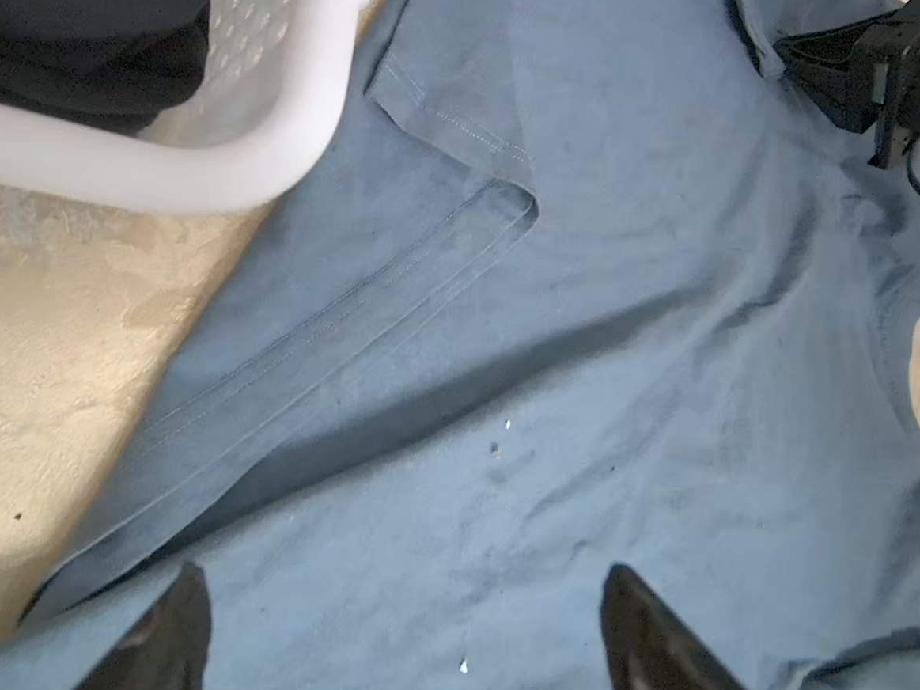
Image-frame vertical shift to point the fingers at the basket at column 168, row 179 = up
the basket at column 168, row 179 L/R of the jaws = left
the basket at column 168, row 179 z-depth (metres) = 0.110
